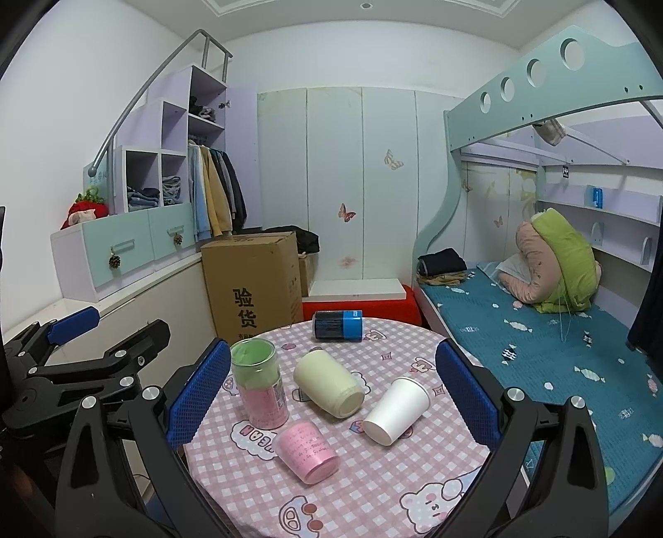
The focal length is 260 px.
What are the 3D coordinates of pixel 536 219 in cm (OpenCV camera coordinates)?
(131.7, -31.6, 122.3)

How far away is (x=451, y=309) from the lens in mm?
1268

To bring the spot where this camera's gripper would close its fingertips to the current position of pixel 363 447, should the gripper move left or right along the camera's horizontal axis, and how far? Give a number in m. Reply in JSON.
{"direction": "right", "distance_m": 0.044}

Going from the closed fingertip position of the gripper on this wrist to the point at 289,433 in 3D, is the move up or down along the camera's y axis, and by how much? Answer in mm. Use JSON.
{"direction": "down", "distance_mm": 166}

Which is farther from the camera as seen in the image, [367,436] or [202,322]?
[202,322]

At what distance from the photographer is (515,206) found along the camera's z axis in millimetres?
1649

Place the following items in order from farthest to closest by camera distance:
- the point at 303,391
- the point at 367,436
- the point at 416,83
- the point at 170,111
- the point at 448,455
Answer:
the point at 416,83
the point at 170,111
the point at 303,391
the point at 367,436
the point at 448,455

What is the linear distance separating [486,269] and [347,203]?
1.192 meters

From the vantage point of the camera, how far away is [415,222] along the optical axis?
1.785 metres

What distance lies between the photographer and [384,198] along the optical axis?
1.755 metres

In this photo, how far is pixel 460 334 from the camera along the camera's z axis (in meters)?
1.033

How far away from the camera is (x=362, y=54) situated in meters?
1.431

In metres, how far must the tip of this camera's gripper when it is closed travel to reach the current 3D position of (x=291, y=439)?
0.219

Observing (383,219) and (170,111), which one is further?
(383,219)

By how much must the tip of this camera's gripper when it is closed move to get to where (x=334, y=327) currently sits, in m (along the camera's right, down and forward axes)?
(0.006, 0.093, 0.431)

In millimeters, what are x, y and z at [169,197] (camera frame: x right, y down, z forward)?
(-854, -382, 1121)

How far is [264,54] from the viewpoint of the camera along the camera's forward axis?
4.747 ft

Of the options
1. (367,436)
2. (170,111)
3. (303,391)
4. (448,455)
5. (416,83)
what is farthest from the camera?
(416,83)

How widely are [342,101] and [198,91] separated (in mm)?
1091

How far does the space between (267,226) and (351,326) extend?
57.68 inches

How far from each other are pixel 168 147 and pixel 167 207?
451 millimetres

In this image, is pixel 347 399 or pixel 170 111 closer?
pixel 347 399

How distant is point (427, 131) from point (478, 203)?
0.667 meters

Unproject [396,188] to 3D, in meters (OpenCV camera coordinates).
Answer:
(0.467, -0.578, 1.727)

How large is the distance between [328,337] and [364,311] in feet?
3.452

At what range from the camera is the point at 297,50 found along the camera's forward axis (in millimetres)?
1437

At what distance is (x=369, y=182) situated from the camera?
5.672ft
